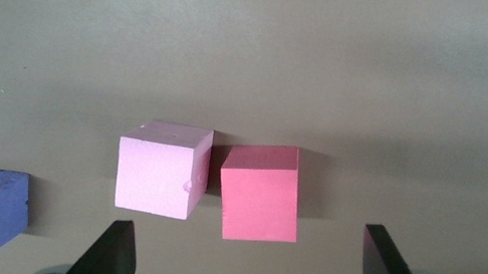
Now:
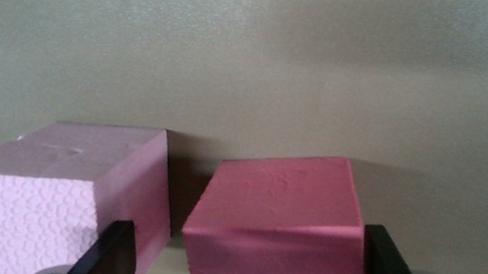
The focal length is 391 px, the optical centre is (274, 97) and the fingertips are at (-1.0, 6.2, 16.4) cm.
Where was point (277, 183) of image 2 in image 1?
[262, 155]
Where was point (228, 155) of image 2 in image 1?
[242, 144]
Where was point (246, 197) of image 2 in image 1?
[248, 159]
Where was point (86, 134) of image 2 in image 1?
[175, 128]
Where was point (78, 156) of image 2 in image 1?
[178, 137]
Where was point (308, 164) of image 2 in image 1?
[278, 148]
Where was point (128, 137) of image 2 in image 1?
[196, 131]
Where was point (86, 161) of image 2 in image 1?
[184, 140]
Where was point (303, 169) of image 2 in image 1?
[275, 150]
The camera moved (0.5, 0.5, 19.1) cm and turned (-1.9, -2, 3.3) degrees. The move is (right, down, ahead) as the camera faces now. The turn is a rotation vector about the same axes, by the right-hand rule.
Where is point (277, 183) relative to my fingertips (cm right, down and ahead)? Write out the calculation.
Same point in image 1: (262, 155)
Lens distortion: small
Corrected for the turn = (262, 155) rotated by (1.9, 2, -3.3) degrees = (279, 142)
Shift in y = 142 - 183 = -41 px
Pixels from centre = 142 - 97 = 45 px
Depth = (focal length · move down - pixels from centre · move ahead) / shift = (391 · 0.5 - 45 · 19.1) / (-41) = (195.5 - 859.5) / (-41) = -664 / (-41) = 16.2 cm
Right of the camera = (x - centre x) · depth / focal length = (277 - 274) · 16.2 / 391 = 0.1 cm
Down from the camera = (y - centre y) · depth / focal length = (183 - 97) · 16.2 / 391 = 3.6 cm
Offset = (right, down, depth) - fingertips = (0.1, 3.6, 16.2) - (-1.0, 6.2, 16.4) = (1.1, -2.6, -0.2) cm
Between the fingers? no
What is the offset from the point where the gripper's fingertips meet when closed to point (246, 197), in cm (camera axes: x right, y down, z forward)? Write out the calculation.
Same point in image 1: (248, 159)
Lens distortion: small
Corrected for the turn = (248, 159) rotated by (1.9, 2, -3.3) degrees = (265, 147)
Shift in y = 147 - 197 = -50 px
Pixels from centre = 147 - 97 = 50 px
Depth = (focal length · move down - pixels from centre · move ahead) / shift = (391 · 0.5 - 50 · 19.1) / (-50) = (195.5 - 955) / (-50) = -759.5 / (-50) = 15.2 cm
Right of the camera = (x - centre x) · depth / focal length = (246 - 274) · 15.2 / 391 = -1.1 cm
Down from the camera = (y - centre y) · depth / focal length = (197 - 97) · 15.2 / 391 = 3.9 cm
Offset = (right, down, depth) - fingertips = (-1.1, 3.9, 15.2) - (-1.0, 6.2, 16.4) = (-0.1, -2.3, -1.2) cm
Between the fingers? no
